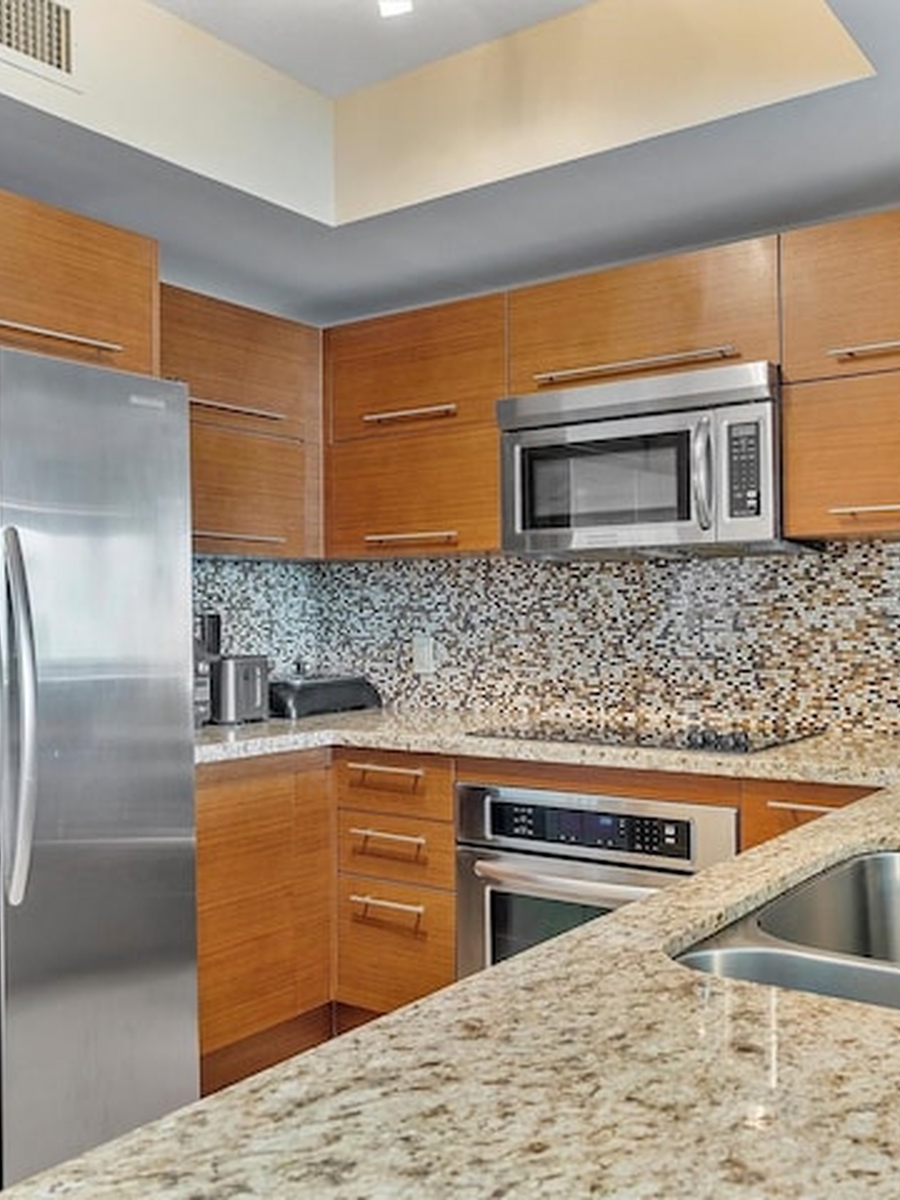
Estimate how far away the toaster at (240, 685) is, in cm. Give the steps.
Edge pixels: (240, 654), (240, 724)
Physical size ~ 20.2 cm
Apparent size = 724 - 654 = 70 px
Focal length ~ 1130 px
Depth = focal length * physical size / apparent size = 1130 * 20.2 / 70 = 326.1 cm
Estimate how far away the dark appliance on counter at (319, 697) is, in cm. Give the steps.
Edge pixels: (268, 700), (377, 687)
Physical size ~ 33.7 cm
Apparent size = sqrt((377 - 268)**2 + (700 - 687)**2) = 110 px
Depth = focal length * physical size / apparent size = 1130 * 33.7 / 110 = 346.2 cm
